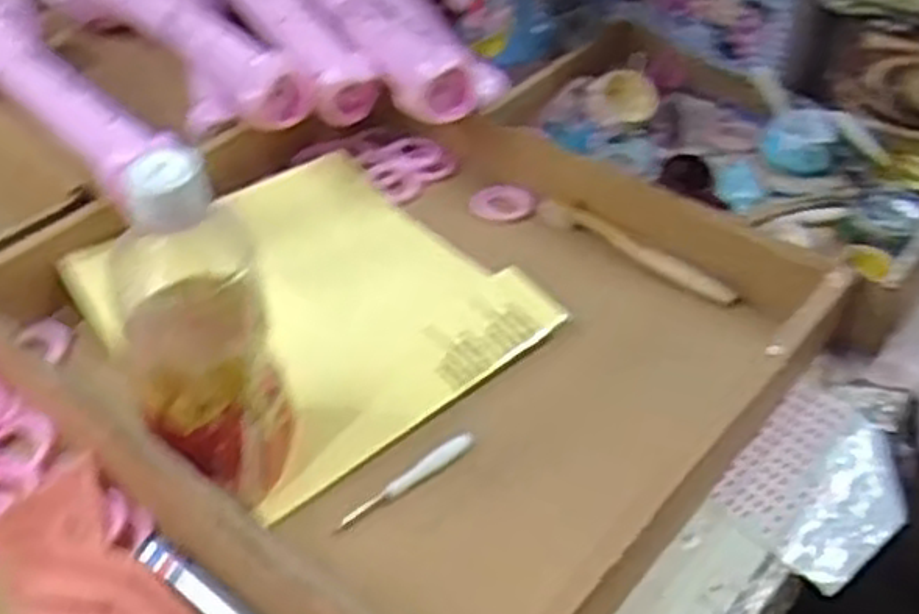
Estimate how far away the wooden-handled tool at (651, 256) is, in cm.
65.5
